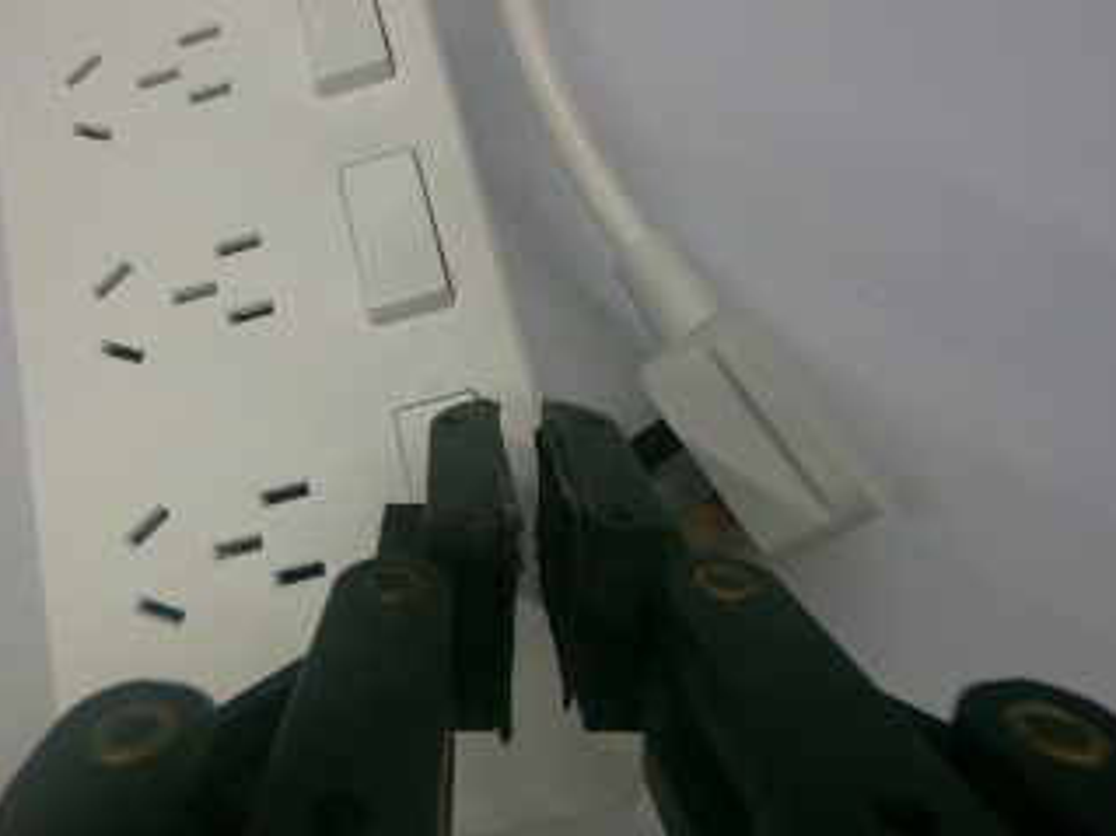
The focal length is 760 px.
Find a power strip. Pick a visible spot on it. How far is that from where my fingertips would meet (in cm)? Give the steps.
Where the fingertips would meet: at (510, 463), depth ≈ 11.2 cm
Power strip: at (264, 309), depth ≈ 12.9 cm
Forward = object depth - fingertip depth = 12.9 - 11.2 = 1.7 cm
Right of the fingertips ≈ -4.0 cm
Down from the fingertips ≈ -2.5 cm
Total distance = sqrt(forward^2 + right^2 + down^2) = sqrt(1.7^2 + (-4.0)^2 + (-2.5)^2) = 5.0 cm
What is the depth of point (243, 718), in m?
0.064
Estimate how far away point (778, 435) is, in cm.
10.1
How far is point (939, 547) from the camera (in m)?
0.127
